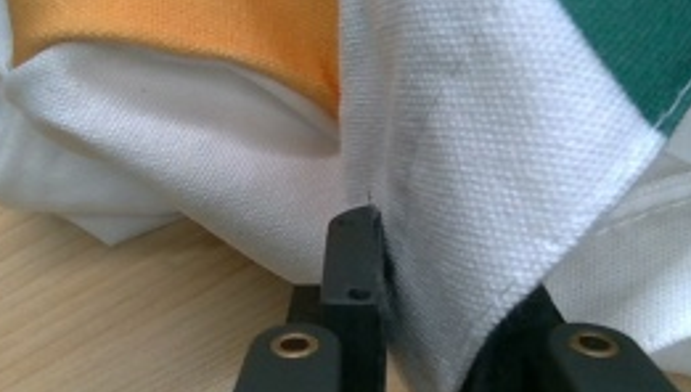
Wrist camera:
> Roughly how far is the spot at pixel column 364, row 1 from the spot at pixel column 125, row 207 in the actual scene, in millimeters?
From the spot at pixel column 364, row 1 to the spot at pixel column 125, row 207 it is 131 millimeters.
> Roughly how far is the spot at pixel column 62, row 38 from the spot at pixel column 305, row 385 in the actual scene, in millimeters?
From the spot at pixel column 62, row 38 to the spot at pixel column 305, row 385 it is 67 millimeters.
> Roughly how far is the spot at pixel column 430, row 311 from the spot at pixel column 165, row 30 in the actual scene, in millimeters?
From the spot at pixel column 430, row 311 to the spot at pixel column 165, row 30 it is 61 millimeters.
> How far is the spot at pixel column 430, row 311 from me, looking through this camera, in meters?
The spot at pixel column 430, row 311 lies at roughly 0.077 meters from the camera.
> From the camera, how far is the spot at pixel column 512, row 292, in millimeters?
Looking through the camera, the spot at pixel column 512, row 292 is about 64 millimeters away.
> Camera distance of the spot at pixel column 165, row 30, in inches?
In this image, the depth of the spot at pixel column 165, row 30 is roughly 3.7 inches.
